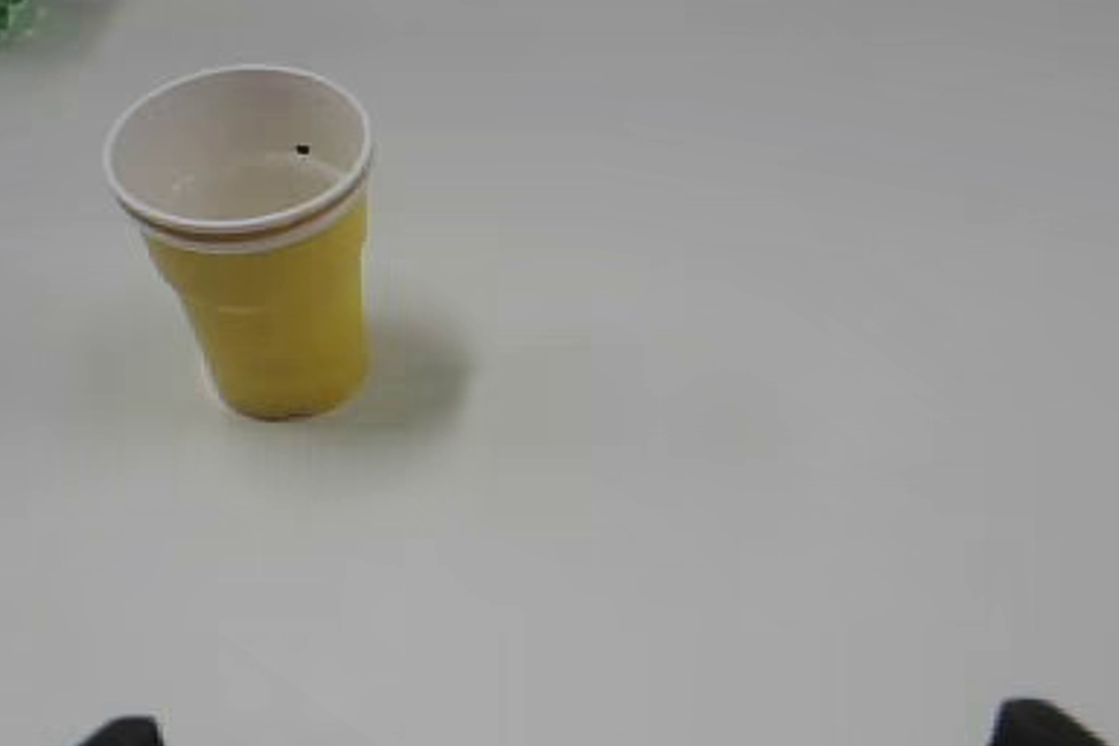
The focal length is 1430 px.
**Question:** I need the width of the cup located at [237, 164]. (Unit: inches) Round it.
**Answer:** 2 inches

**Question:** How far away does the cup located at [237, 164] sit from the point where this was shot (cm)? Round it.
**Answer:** 41 centimeters

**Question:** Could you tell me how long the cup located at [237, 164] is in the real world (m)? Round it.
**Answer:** 0.09 meters

